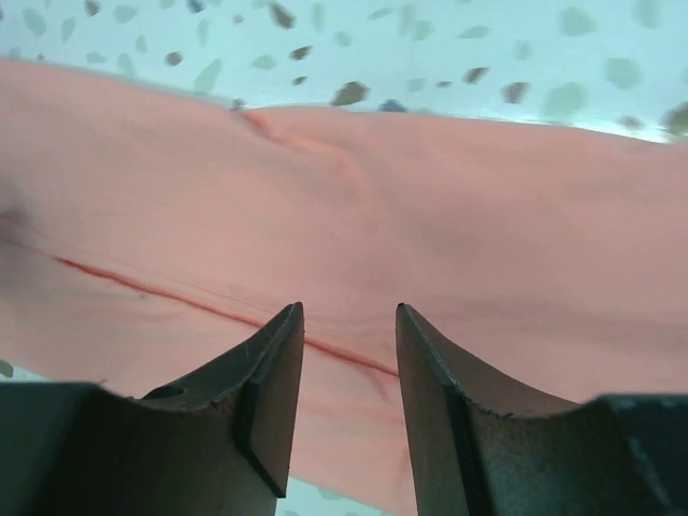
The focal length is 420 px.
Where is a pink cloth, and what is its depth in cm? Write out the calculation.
Location: (166, 220)
Edges: (312, 481), (357, 114)
Apparent span = sqrt((357 - 312)**2 + (481 - 114)**2) = 370 px
Real span ~ 22.2 cm
Depth = focal length * real span / apparent span = 420 * 22.2 / 370 = 25.2 cm
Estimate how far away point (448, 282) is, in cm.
21.9
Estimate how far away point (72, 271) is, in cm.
28.9
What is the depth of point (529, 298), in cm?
21.0
